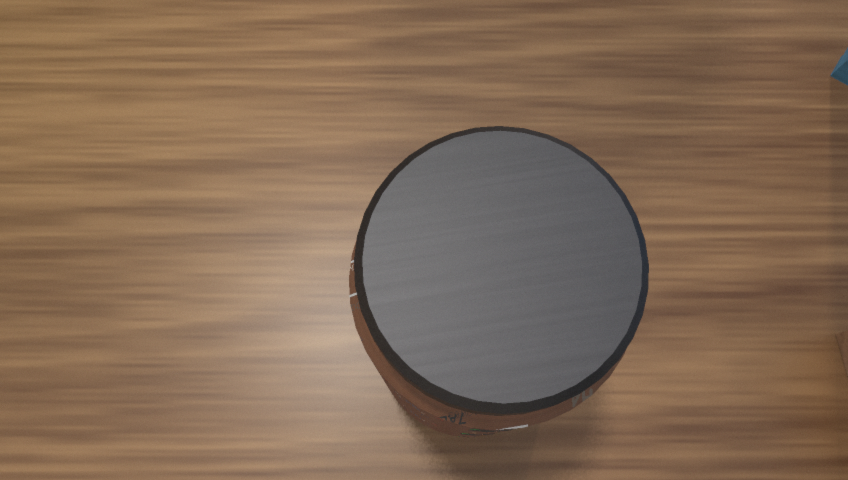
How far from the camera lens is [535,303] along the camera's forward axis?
16.5 cm

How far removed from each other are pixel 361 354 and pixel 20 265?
142mm

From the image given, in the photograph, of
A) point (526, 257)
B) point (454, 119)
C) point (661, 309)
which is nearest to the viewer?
point (526, 257)

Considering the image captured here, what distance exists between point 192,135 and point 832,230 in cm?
26.6

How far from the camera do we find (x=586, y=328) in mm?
164

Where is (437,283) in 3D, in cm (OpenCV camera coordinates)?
(0.3, 0.9, 16.6)

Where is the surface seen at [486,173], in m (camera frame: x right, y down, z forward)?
(0.014, -0.015, 0.173)

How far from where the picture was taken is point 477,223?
170mm

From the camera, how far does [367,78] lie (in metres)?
0.337

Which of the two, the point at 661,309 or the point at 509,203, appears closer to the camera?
the point at 509,203

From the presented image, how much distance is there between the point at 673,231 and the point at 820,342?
7.0 cm

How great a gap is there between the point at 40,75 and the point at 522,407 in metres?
0.276

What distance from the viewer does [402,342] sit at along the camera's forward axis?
163 mm

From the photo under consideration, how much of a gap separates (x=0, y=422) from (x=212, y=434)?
81 mm

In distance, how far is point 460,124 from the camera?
33.2 centimetres

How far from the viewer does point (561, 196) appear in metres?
0.171

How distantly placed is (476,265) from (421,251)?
12mm

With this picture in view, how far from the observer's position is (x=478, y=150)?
174 millimetres

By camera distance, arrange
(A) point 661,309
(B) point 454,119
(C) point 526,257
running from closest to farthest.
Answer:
(C) point 526,257 < (A) point 661,309 < (B) point 454,119

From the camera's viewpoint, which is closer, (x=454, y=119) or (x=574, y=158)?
(x=574, y=158)

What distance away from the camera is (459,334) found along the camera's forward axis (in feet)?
0.537

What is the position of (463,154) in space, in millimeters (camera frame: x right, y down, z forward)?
(9, -19, 174)
